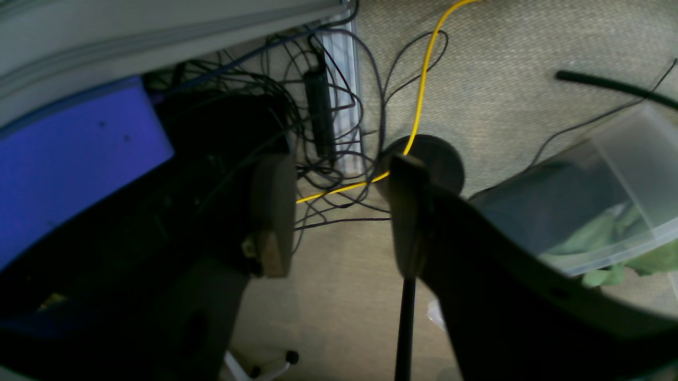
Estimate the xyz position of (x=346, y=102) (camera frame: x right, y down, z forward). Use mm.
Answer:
(14, -189, 620)

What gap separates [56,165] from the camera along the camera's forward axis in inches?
4.54

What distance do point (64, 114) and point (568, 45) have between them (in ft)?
2.149

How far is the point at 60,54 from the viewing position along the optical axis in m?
0.118

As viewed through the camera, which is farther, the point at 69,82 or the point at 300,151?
the point at 300,151

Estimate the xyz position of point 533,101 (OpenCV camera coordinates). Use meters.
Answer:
(0.367, -0.169, 0.546)

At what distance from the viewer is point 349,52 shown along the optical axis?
1.859 ft

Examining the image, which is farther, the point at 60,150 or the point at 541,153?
the point at 541,153

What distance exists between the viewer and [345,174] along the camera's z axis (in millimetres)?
722

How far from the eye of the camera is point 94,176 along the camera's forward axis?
128 mm

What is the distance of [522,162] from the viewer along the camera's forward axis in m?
0.616

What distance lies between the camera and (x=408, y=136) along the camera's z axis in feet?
2.131

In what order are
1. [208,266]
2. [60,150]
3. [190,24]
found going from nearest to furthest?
[208,266]
[60,150]
[190,24]

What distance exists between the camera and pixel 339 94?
614 millimetres

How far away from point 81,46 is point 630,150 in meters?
0.714

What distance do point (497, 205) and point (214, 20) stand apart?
64.4 centimetres

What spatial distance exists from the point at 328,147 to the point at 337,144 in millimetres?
22

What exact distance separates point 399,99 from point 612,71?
1.180 feet

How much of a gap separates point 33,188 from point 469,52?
0.603 metres

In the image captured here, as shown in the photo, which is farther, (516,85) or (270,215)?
(516,85)

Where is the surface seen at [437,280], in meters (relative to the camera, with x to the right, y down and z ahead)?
(0.029, 0.027, 0.087)

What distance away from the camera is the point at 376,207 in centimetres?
78.1

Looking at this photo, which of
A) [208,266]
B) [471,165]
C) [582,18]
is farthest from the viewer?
[471,165]
